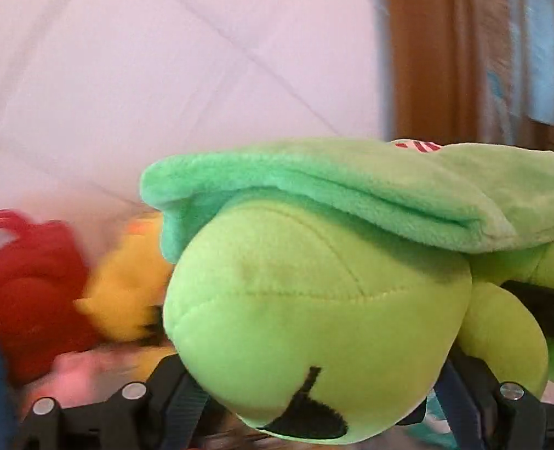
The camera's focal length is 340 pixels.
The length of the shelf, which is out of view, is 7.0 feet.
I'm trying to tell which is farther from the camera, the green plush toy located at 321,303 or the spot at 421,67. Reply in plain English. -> The spot at 421,67 sits farther back.
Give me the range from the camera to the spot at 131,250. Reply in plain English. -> That's 43.2 cm.
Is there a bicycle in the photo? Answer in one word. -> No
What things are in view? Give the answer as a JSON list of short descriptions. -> ["green plush toy", "red object", "yellow object", "pink object", "black gripper fingers", "pale wall", "brown wooden frame"]
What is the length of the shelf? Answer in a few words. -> 7.0 feet
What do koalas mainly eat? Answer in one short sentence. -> Koalas mainly eat eucalyptus leaves.
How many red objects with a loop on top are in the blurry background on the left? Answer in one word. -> One
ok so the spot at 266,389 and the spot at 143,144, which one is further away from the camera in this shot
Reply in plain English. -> Looks like the spot at 143,144.
